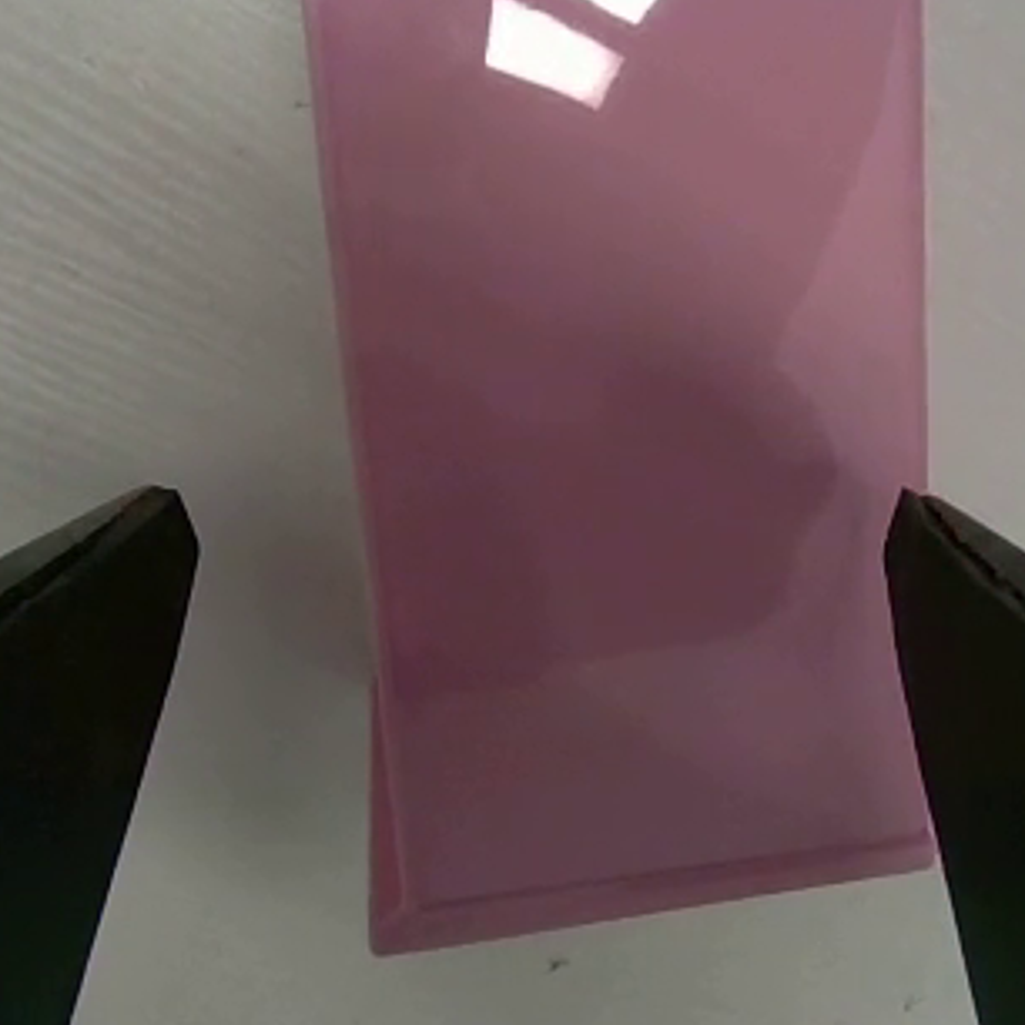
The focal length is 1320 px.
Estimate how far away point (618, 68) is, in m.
0.146
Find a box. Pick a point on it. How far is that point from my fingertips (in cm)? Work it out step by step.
Where the fingertips would meet: pixel (538, 524), depth ~ 14.9 cm
Box: pixel (611, 226), depth ~ 15.0 cm
Forward = object depth - fingertip depth = 15.0 - 14.9 = 0.1 cm
Right of the fingertips ~ 0.8 cm
Down from the fingertips ~ -3.4 cm
Straight-line distance = sqrt(forward**2 + right**2 + down**2) = sqrt(0.1**2 + 0.8**2 + (-3.4)**2) = 3.5 cm
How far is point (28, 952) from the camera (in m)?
0.109
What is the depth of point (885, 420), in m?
0.163
